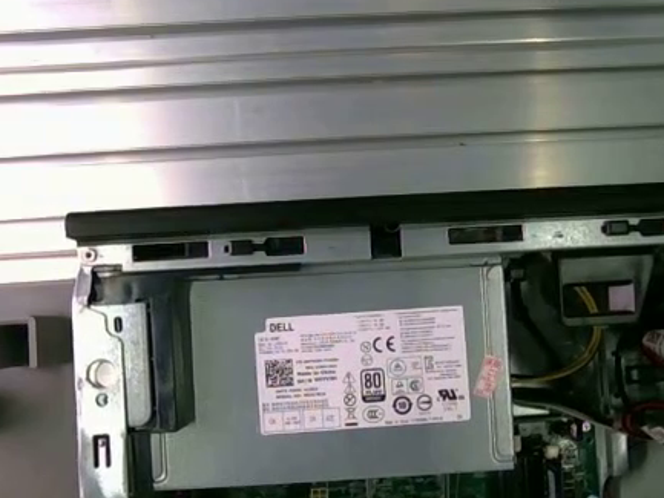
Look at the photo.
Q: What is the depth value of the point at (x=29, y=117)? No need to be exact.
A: 394mm
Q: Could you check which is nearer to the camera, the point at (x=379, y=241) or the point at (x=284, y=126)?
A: The point at (x=379, y=241)
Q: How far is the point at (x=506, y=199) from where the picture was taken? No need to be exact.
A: 218mm
